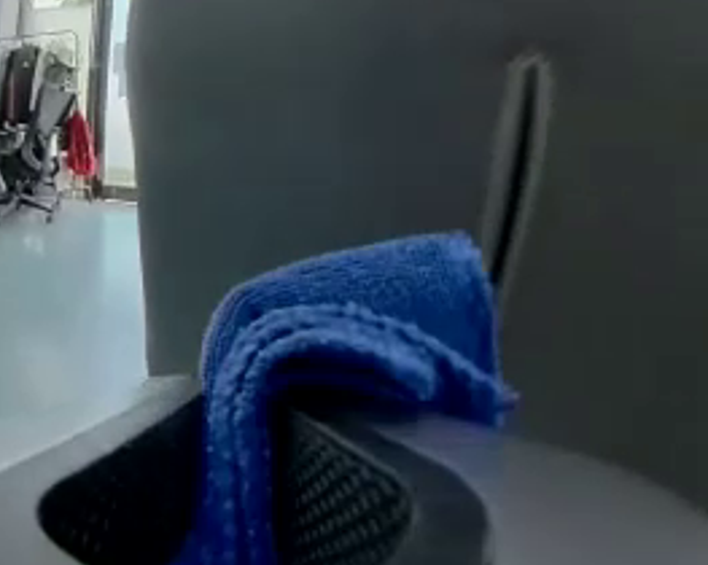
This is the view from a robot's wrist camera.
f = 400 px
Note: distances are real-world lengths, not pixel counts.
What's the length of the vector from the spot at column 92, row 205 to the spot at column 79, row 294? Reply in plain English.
The spot at column 79, row 294 lies at a distance from the spot at column 92, row 205 of about 2.00 meters.
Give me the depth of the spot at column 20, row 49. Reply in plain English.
The spot at column 20, row 49 has a depth from the camera of 2.35 meters.
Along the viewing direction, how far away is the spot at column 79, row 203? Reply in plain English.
Measured from the camera, the spot at column 79, row 203 is 3.08 meters away.
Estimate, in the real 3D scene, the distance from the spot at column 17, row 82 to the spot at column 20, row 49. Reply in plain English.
Taking depth into account, the spot at column 17, row 82 and the spot at column 20, row 49 are 0.33 meters apart.
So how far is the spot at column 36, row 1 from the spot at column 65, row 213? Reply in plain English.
A straight line from the spot at column 36, row 1 to the spot at column 65, row 213 would be 2.40 meters long.
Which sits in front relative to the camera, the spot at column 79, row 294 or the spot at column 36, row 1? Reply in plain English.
Out of the spot at column 79, row 294 and the spot at column 36, row 1, closest to the camera is the spot at column 79, row 294.
